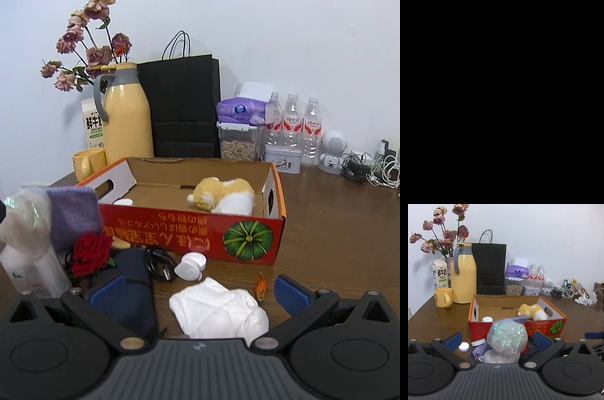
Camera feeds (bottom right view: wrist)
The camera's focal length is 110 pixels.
Prompt: What depth would a depth sensor at the camera report for the yellow thermos at (463, 273)? Answer in mm.
Response: 494 mm.

Prompt: Compute the depth of the red cardboard box at (544, 327) in camera coordinates. Answer in mm.
Response: 342 mm.

Prompt: Tell me the distance between the red cardboard box at (544, 327) and the yellow thermos at (463, 273). Answer in mm.
Response: 417 mm.

Prompt: What distance is there between the spot at pixel (437, 231) and the yellow-and-white plush toy at (531, 312)? Answer in mm.
Response: 808 mm.

Prompt: What's the z-distance of the yellow-and-white plush toy at (531, 312) from the camera? Answer in mm.
Response: 440 mm.

